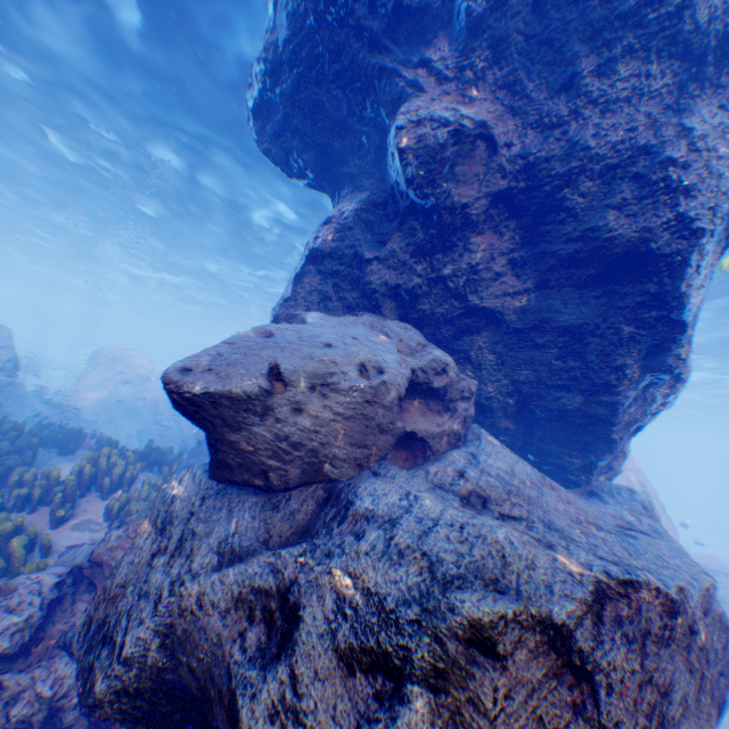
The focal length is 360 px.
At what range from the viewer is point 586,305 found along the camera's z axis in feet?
16.9

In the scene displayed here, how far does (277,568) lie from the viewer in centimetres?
267

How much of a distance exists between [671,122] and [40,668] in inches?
363

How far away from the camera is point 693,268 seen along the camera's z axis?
437 cm

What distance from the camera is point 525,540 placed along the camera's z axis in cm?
263

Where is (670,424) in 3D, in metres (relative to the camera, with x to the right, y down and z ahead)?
(44.47, 8.70, 53.00)

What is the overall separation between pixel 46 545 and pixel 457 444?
639cm

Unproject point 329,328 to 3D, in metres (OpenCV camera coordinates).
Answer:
(-0.44, -0.46, 4.67)

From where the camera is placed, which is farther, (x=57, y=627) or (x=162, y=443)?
(x=162, y=443)

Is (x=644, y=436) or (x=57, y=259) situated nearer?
(x=57, y=259)

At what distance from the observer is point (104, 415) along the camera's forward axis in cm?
1819

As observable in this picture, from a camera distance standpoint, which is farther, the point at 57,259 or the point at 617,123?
the point at 57,259

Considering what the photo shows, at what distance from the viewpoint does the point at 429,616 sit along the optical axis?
209 cm

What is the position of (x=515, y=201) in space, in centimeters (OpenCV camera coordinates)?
(208, -226, 504)

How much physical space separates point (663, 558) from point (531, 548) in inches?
84.4

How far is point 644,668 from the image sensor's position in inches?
91.4

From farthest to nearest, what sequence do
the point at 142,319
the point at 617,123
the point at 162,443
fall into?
the point at 142,319 → the point at 162,443 → the point at 617,123

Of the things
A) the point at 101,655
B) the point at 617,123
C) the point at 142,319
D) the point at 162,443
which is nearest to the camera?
the point at 101,655

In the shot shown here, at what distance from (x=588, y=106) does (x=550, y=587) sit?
5324mm

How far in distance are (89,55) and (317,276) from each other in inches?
451

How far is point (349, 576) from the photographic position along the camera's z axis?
234 cm

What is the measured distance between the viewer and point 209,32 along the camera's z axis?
930cm

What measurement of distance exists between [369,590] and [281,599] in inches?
26.8
